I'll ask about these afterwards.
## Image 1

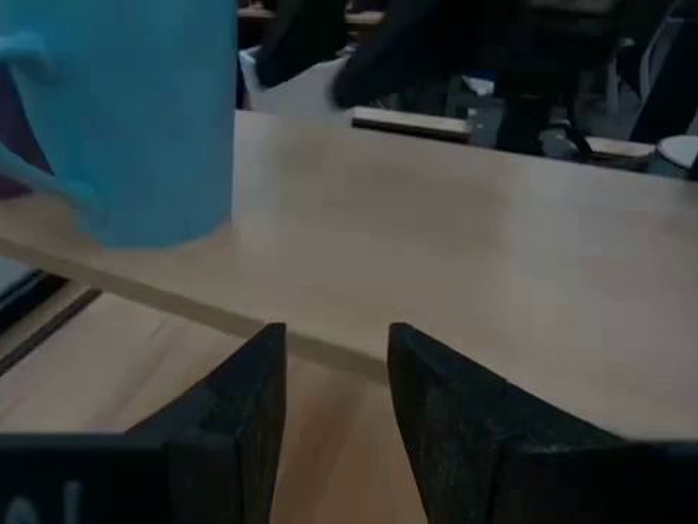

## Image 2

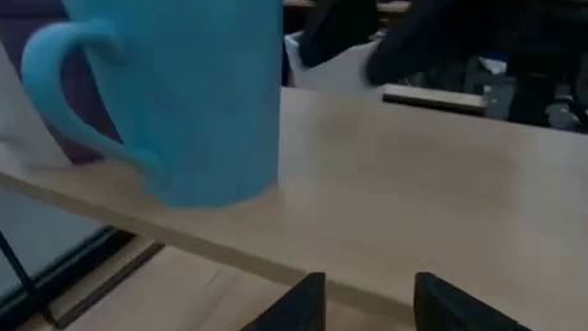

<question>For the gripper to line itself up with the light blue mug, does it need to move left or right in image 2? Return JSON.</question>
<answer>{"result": "left"}</answer>
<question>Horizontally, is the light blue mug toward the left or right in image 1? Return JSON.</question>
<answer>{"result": "left"}</answer>
